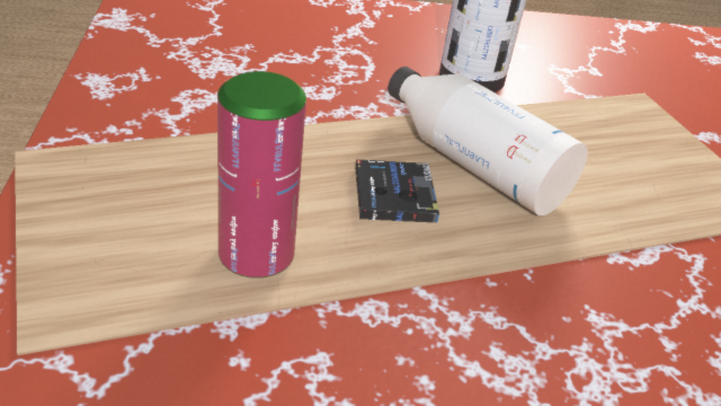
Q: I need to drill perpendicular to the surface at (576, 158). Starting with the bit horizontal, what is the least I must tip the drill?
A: 0°.
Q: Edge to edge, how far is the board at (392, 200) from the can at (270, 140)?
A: 6.2 cm.
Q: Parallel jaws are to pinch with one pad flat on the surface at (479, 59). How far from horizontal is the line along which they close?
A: 0°.
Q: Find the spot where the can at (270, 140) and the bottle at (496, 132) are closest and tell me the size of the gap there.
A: 16.2 cm.
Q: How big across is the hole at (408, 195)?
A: 1.5 cm.
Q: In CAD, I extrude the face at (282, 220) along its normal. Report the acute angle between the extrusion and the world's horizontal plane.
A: 0°.
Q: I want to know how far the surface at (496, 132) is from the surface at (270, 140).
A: 21.8 cm.
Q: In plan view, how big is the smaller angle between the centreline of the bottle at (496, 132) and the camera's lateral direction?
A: 47°.
